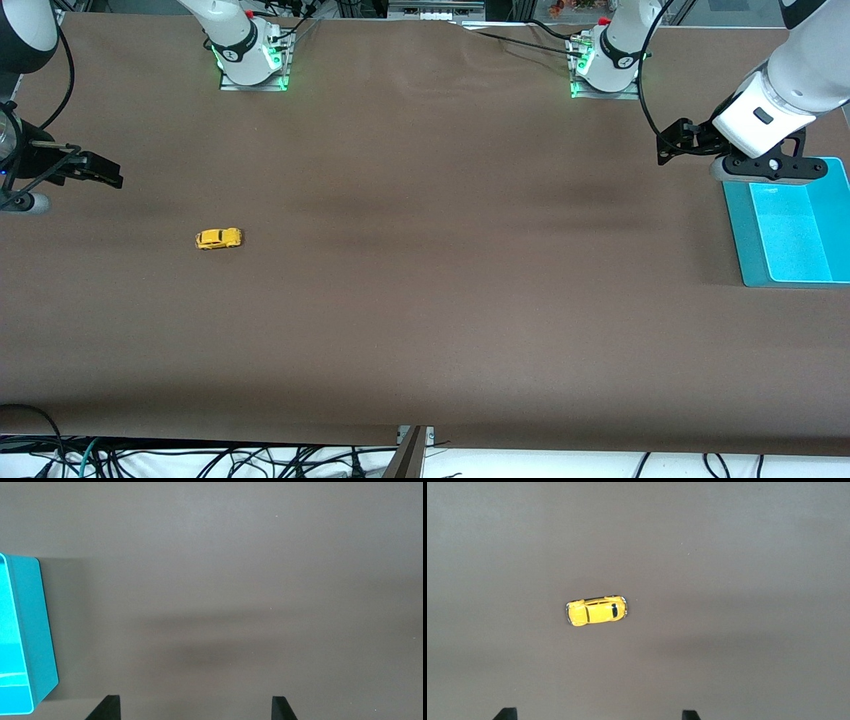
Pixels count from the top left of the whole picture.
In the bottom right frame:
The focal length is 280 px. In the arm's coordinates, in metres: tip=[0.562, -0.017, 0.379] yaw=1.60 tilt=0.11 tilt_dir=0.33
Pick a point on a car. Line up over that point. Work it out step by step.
Car: at (595, 612)
Where the gripper would land: (605, 605)
Gap right in the picture ≈ -0.018 m
Gap up in the picture ≈ -0.012 m
Picture right, in the arm's axes = (cos(yaw), sin(yaw)) = (cos(1.60), sin(1.60)) = (-0.029, 1.000)
Picture up, in the arm's axes = (-sin(yaw), cos(yaw)) = (-1.000, -0.029)
Move = gap right × picture right + gap up × picture up = -0.018 × (-0.029, 1.000) + (-0.012) × (-1.000, -0.029) = (0.013, -0.018) m
Goal = tip + move = (0.562, -0.017) + (0.013, -0.018) = (0.575, -0.035) m
Distance to move = √(0.013² + (-0.018)²) = 0.022 m
Already lined up (within 0.02 m)? 0.022 ≥ 0.02, so no
